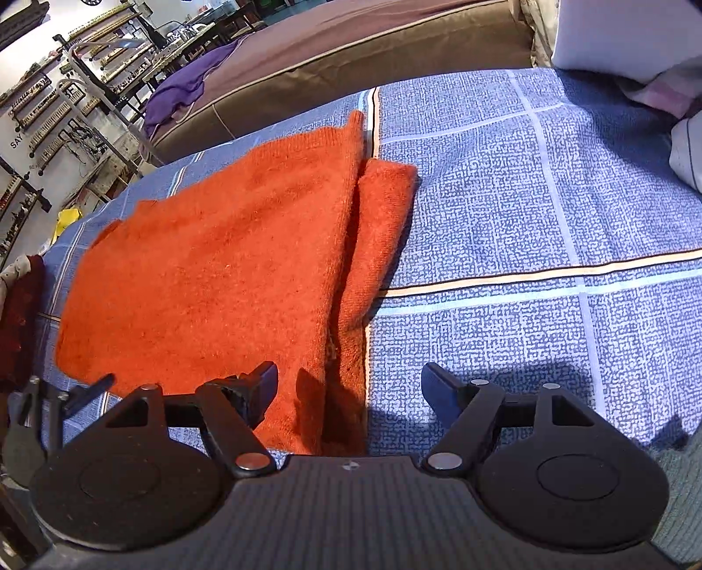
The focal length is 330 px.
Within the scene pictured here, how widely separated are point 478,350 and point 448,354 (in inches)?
0.69

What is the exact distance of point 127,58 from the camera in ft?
8.734

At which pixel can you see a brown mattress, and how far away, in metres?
(351,39), 0.600 metres

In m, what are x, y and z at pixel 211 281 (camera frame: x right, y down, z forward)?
(-0.122, -0.007, 0.259)

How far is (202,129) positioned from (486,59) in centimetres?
77.3

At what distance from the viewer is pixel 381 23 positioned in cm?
57.7

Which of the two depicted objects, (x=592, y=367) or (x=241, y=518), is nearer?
(x=241, y=518)

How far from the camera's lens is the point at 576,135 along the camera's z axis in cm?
19.1

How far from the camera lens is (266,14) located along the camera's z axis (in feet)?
10.826

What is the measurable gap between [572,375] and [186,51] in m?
3.662

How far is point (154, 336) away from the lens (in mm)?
259

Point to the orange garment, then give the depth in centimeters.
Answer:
(228, 272), 25.6 centimeters

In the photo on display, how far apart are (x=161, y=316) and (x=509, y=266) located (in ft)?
0.947

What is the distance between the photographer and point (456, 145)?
23.4 centimetres

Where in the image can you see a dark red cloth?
(22,316)

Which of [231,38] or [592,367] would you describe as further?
[231,38]

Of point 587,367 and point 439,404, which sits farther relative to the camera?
point 587,367

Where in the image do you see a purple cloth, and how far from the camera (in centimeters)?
(189, 88), 74.4 centimeters

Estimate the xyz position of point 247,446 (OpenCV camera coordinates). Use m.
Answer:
(-0.023, 0.034, 0.061)

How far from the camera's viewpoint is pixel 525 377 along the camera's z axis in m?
0.156

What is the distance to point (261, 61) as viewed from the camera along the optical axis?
0.678 metres
